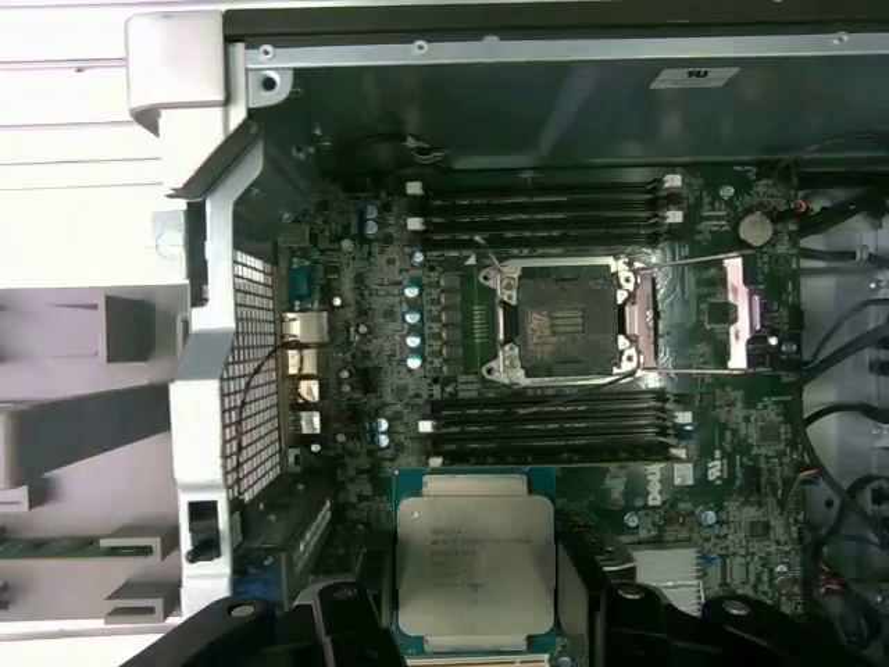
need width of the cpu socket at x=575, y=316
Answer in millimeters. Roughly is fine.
Best guess: 92 mm.
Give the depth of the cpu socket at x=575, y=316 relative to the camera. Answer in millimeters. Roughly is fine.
It's roughly 327 mm from the lens.
